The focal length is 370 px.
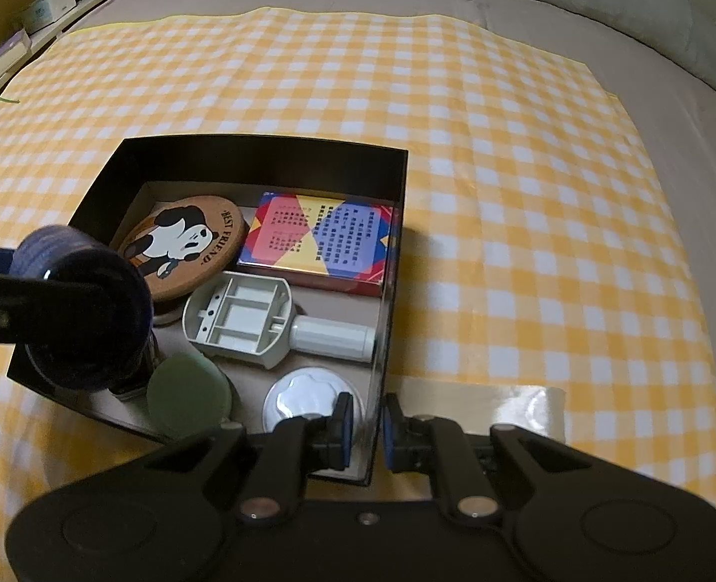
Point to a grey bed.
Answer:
[688,127]

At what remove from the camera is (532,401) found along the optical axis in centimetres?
19.2

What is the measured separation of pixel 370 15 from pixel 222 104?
0.932ft

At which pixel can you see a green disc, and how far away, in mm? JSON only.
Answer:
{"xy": [183, 396], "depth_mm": 181}

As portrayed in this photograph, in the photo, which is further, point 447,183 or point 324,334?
point 447,183

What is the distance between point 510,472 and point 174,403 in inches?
6.89

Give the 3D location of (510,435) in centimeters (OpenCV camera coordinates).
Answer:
(3.7, 3.5, 8.0)

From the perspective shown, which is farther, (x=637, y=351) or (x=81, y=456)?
(x=637, y=351)

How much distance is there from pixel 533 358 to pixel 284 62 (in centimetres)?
39.7

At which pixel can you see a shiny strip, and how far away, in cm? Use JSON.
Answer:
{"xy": [513, 406], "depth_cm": 19.2}

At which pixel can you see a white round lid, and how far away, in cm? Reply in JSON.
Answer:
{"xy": [309, 402], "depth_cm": 16.3}

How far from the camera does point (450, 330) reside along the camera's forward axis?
22.1 centimetres

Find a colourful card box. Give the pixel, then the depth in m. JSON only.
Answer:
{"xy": [322, 237], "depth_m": 0.225}

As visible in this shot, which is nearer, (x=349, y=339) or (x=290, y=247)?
(x=349, y=339)

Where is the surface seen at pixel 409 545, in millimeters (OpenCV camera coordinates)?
(7, 38, 46)

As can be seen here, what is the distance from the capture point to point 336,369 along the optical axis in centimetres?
20.5

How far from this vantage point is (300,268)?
21.6cm

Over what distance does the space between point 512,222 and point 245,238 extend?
0.193 metres

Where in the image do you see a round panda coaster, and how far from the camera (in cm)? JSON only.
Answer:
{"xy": [183, 241], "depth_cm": 22.0}

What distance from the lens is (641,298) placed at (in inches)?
9.41

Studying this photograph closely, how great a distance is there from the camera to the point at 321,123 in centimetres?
31.1

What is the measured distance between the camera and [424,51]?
379mm

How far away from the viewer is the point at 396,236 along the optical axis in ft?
0.572
